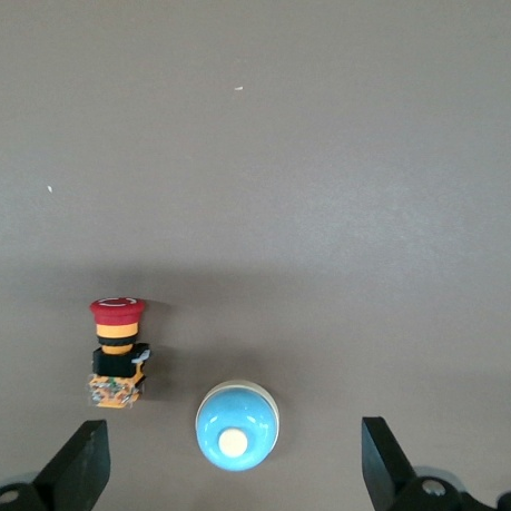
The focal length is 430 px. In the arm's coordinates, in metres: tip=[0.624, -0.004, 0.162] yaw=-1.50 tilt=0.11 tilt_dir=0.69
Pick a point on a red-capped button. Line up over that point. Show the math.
Red-capped button: at (120, 311)
Spot straight below the gripper: (261, 341)
Offset right in the picture ~ -0.098 m
Offset up in the picture ~ 0.027 m
Picture right, in the arm's axes = (cos(yaw), sin(yaw)) = (cos(-1.50), sin(-1.50)) = (0.071, -0.997)
Picture up, in the arm's axes = (-sin(yaw), cos(yaw)) = (0.997, 0.071)
Move = offset right * picture right + offset up * picture up = -0.098 * (0.071, -0.997) + 0.027 * (0.997, 0.071) = (0.020, 0.100) m
Goal = tip + move = (0.624, -0.004) + (0.020, 0.100) = (0.644, 0.096) m
Length of the move = sqrt(0.020**2 + 0.100**2) = 0.102 m
Lined up before the move (within 0.02 m)? 0.102 >= 0.02, so no
